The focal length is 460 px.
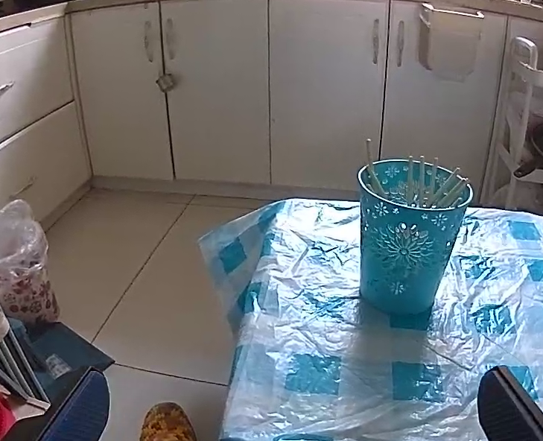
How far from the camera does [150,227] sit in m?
1.583

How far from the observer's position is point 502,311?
569 millimetres

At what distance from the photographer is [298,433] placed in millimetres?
415

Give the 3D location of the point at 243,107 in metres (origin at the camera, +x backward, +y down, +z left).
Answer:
(-1.546, -0.388, 0.098)

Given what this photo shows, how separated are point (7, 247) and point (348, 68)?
1.132 m

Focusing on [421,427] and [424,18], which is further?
[424,18]

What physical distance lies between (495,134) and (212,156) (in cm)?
99.8

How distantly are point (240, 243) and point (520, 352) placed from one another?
0.520m

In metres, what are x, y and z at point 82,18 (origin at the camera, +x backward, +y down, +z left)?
(-1.485, -0.750, 0.703)

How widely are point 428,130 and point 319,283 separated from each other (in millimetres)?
1005

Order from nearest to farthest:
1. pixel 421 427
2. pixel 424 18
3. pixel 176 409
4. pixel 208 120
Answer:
pixel 421 427 < pixel 176 409 < pixel 424 18 < pixel 208 120

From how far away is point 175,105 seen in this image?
1590mm

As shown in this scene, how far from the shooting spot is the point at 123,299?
1262mm

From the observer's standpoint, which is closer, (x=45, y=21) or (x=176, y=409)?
(x=176, y=409)

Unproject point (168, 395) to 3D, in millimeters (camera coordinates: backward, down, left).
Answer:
(-982, 397, 239)

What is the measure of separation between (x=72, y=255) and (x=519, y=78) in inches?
60.04

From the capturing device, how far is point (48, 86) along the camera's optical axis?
4.838 ft

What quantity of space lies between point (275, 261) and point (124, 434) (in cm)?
56.4

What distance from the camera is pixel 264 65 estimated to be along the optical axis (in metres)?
1.458

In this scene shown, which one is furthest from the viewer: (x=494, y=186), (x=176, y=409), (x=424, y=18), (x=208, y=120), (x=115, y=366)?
(x=208, y=120)

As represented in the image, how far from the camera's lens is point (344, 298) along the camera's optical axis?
0.603 meters

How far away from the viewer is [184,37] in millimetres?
1461

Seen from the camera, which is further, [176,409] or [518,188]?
[518,188]
